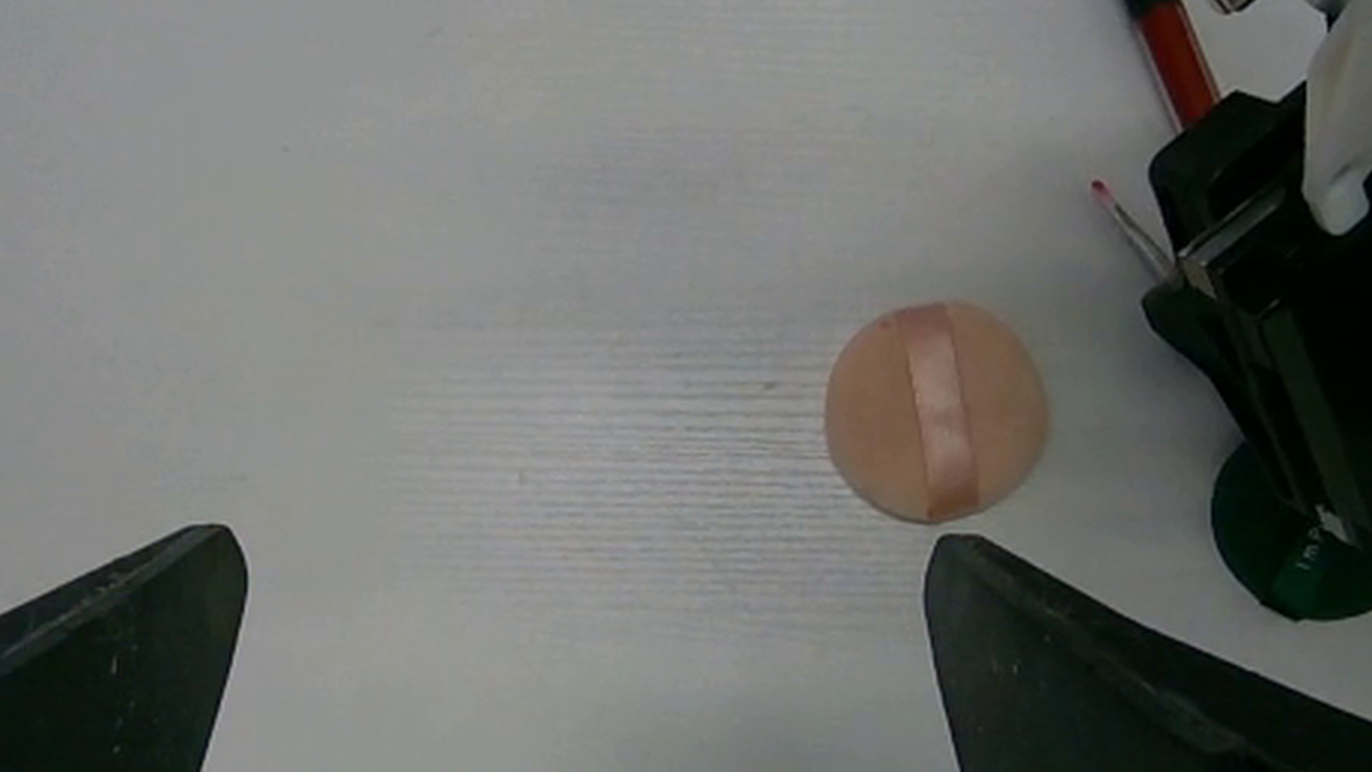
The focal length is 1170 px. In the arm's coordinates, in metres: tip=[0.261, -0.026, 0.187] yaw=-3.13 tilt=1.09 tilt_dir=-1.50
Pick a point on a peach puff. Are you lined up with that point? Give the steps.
Peach puff: at (938, 412)
Where the gripper would land if lowered vertically: (680, 613)
Offset right in the picture ~ 0.070 m
Offset up in the picture ~ 0.051 m
Picture right, in the arm's axes = (cos(yaw), sin(yaw)) = (cos(-3.13), sin(-3.13)) = (-1.000, -0.012)
Picture up, in the arm's axes = (-sin(yaw), cos(yaw)) = (0.012, -1.000)
Move = offset right * picture right + offset up * picture up = 0.070 * (-1.000, -0.012) + 0.051 * (0.012, -1.000) = (-0.069, -0.052) m
New position = tip + move = (0.261, -0.026) + (-0.069, -0.052) = (0.192, -0.078) m
Length of the move = sqrt((-0.069)**2 + (-0.052)**2) = 0.086 m
Lined up (within 0.02 m)? 0.086 >= 0.02, so no
